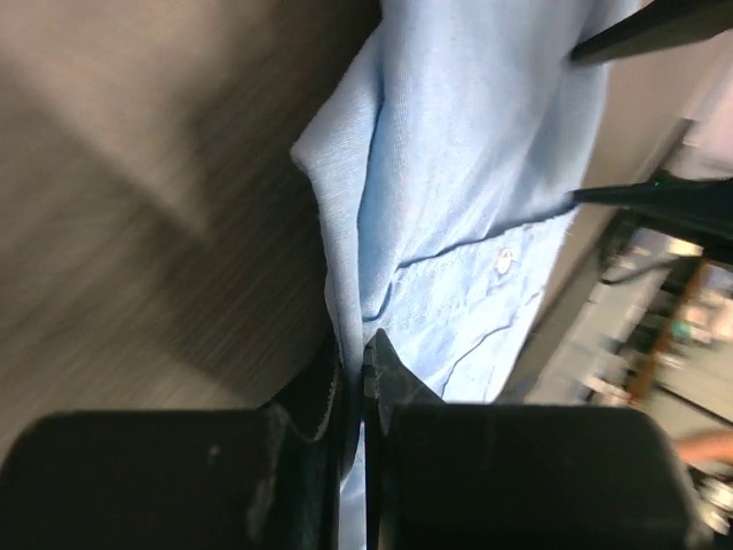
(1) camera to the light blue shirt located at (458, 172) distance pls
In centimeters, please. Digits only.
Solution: 18.4
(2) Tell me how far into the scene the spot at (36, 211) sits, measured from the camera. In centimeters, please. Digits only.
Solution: 9.2
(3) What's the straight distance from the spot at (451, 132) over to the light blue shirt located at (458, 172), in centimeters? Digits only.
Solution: 1.9
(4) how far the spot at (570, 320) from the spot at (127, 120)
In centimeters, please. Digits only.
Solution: 49.5
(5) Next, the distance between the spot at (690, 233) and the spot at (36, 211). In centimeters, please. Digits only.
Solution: 54.5
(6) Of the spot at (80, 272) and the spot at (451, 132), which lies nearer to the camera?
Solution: spot at (80, 272)
